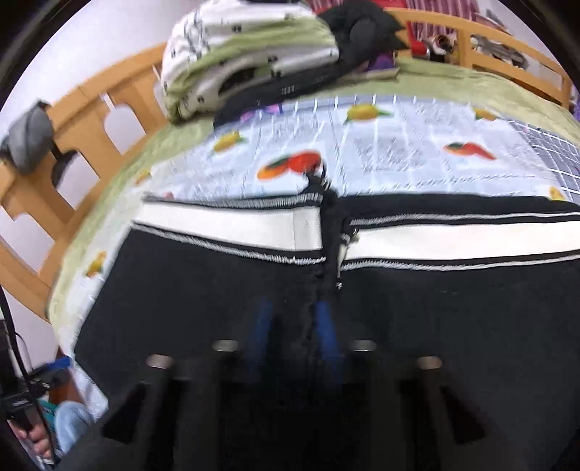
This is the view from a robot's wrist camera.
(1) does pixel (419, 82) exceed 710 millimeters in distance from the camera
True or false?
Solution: false
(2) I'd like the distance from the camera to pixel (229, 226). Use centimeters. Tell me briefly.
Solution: The distance from the camera to pixel (229, 226) is 17.3 centimeters.
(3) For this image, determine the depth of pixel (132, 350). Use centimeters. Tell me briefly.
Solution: The distance between the lens and pixel (132, 350) is 12.9 centimeters.
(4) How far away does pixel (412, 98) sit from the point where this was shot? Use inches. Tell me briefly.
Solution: The distance between the lens and pixel (412, 98) is 12.6 inches.
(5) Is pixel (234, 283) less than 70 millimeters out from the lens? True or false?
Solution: false
